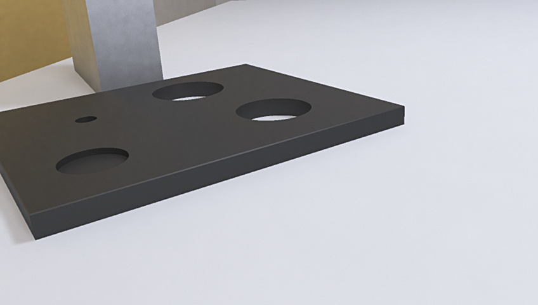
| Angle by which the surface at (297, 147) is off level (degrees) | 90 |
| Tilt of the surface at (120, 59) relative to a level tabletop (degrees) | 90 |
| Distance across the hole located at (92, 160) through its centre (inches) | 1.4 |
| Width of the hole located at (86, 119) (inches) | 0.5 |
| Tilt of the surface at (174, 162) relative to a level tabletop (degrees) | 0 |
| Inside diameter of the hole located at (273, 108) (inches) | 1.9 |
